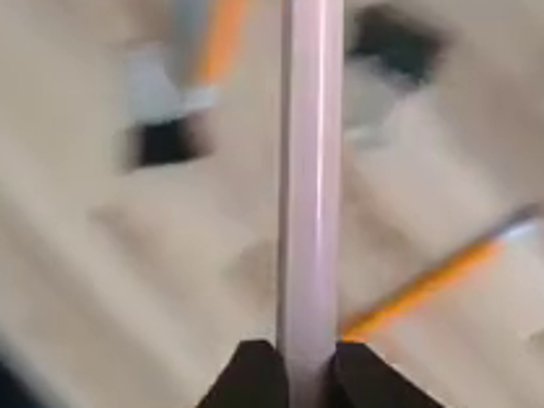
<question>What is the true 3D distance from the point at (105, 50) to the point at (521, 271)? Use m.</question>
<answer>~0.201 metres</answer>
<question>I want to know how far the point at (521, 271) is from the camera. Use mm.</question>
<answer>About 342 millimetres from the camera.</answer>
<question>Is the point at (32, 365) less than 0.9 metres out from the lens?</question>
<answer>Yes</answer>
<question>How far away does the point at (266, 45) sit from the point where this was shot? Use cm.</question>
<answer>The camera is 34.0 centimetres from the point at (266, 45).</answer>
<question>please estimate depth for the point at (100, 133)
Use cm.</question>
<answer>It's roughly 40.0 centimetres from the lens.</answer>
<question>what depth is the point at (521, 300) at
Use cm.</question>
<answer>Maybe 34.8 centimetres.</answer>
